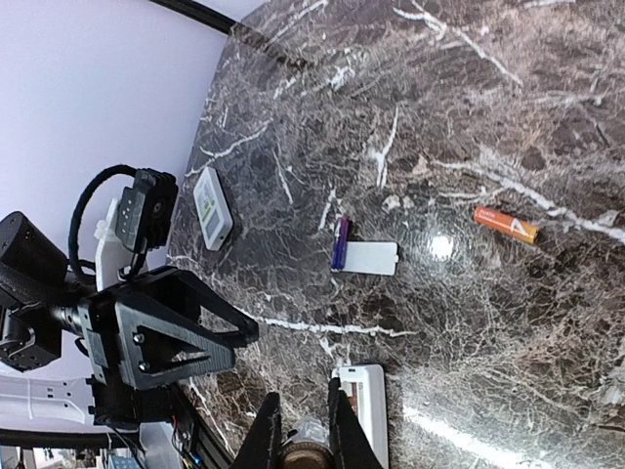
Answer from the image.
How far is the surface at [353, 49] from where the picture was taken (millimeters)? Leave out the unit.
312

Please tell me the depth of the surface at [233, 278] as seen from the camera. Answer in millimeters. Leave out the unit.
407

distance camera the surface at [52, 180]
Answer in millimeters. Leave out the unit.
503

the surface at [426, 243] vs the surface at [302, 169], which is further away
surface at [302, 169]

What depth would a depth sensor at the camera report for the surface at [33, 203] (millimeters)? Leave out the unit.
486

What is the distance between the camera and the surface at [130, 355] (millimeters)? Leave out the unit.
188

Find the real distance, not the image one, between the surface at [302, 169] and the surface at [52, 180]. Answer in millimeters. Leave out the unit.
501

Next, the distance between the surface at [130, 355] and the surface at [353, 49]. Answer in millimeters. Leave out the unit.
342

